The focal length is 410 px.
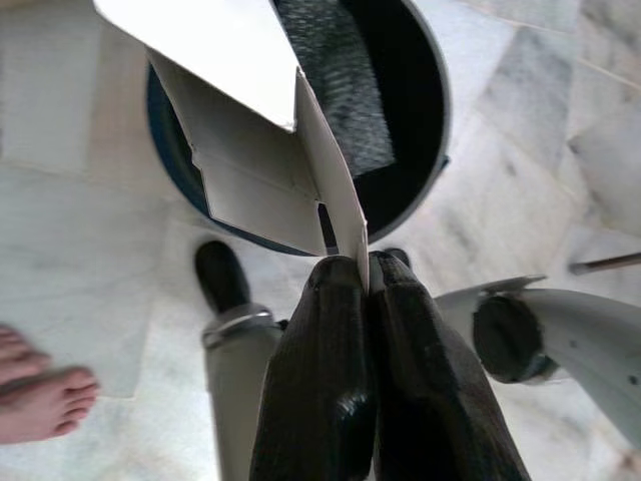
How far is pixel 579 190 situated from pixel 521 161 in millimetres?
159

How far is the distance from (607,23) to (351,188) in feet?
3.38

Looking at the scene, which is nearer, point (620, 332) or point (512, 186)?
point (620, 332)

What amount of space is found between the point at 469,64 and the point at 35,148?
0.72m

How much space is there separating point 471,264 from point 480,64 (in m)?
0.37

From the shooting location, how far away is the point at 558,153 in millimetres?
807

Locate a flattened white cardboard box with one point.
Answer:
(251, 161)

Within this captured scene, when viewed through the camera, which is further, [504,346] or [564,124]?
[564,124]

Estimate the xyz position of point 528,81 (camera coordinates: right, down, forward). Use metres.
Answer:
(0.402, -0.306, 0.781)

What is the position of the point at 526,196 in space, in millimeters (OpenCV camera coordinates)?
(401, -84, 789)

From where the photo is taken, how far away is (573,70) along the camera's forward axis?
811mm

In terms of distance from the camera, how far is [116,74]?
59.4 centimetres

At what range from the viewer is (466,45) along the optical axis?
0.74 m

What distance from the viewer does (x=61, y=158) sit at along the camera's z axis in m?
0.58

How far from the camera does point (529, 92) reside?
78.2 centimetres

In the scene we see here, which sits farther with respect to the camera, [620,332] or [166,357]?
[166,357]

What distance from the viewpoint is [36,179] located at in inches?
22.80

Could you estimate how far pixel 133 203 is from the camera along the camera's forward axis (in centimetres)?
61.2
